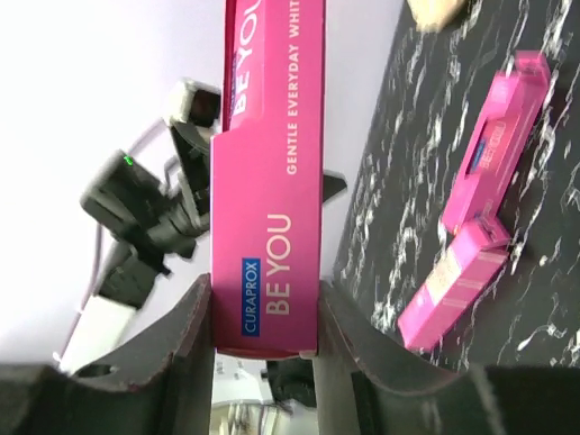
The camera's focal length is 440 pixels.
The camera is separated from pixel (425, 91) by 0.64 m.
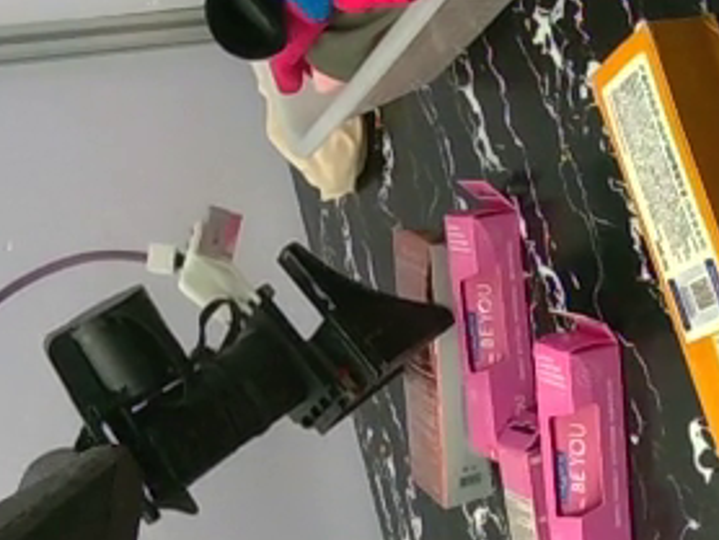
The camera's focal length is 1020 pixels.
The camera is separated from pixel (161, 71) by 1.07 m.
